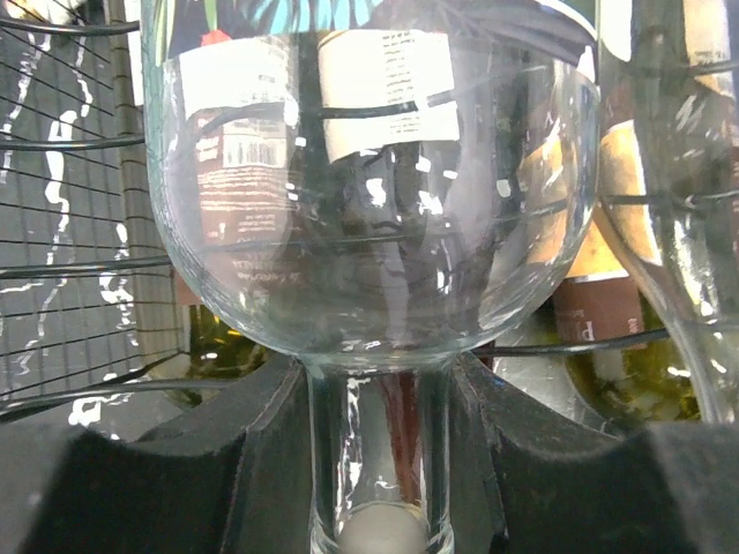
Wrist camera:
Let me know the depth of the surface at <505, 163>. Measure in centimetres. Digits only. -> 8.3
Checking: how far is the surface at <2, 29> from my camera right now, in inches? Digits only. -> 11.4
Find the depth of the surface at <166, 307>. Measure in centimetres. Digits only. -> 20.2
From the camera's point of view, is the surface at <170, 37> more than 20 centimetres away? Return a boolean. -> false
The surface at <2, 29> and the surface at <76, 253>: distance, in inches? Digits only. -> 5.3
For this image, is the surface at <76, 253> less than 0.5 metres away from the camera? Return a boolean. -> true
